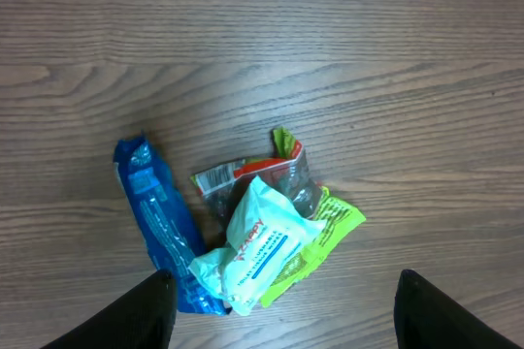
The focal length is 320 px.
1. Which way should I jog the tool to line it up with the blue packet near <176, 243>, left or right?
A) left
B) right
A
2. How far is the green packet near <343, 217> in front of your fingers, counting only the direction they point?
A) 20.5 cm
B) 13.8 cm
A
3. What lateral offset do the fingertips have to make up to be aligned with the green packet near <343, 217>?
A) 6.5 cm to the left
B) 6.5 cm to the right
B
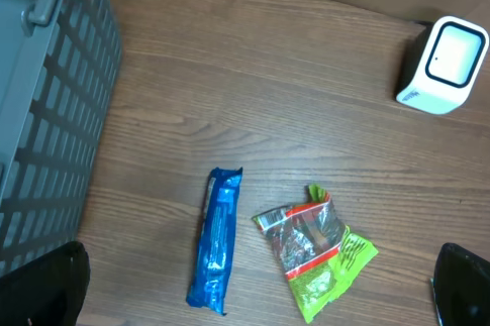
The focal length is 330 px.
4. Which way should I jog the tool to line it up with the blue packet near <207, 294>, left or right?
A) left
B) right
A
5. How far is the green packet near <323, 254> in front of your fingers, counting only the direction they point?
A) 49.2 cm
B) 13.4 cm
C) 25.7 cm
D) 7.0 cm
C
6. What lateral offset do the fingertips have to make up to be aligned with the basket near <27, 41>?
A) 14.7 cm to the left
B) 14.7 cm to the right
A
